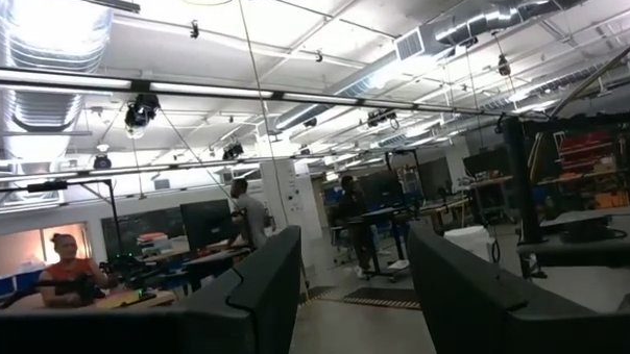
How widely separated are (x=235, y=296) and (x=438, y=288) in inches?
2.00

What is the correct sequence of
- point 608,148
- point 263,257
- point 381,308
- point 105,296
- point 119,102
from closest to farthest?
point 263,257, point 105,296, point 381,308, point 119,102, point 608,148

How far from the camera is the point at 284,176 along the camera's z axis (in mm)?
5646

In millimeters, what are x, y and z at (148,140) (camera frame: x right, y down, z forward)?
(-2452, -545, 5051)

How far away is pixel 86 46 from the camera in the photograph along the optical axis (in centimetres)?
227.4

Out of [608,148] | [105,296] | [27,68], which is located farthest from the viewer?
[608,148]

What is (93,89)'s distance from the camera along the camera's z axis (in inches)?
101.80

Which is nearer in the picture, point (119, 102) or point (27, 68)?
point (27, 68)

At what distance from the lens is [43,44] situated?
216.6 centimetres

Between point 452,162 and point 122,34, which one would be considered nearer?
point 122,34

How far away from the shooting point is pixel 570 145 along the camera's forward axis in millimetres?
4738

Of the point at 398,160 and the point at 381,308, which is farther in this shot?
the point at 398,160

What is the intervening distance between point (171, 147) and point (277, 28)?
294.7 centimetres

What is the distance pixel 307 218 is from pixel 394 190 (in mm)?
1634

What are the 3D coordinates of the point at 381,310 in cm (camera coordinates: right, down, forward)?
(69.0, 139.1, 345.7)

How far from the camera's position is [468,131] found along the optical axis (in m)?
5.377

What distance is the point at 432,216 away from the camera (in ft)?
15.654

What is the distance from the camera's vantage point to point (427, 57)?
12.117ft

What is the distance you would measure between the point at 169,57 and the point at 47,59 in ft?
3.912

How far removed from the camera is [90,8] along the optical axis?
6.584 ft

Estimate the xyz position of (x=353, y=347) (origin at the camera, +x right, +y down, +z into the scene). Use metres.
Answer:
(0.324, 1.443, 2.817)

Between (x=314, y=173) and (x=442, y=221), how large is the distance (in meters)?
2.227

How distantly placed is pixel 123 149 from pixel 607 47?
7.354 metres
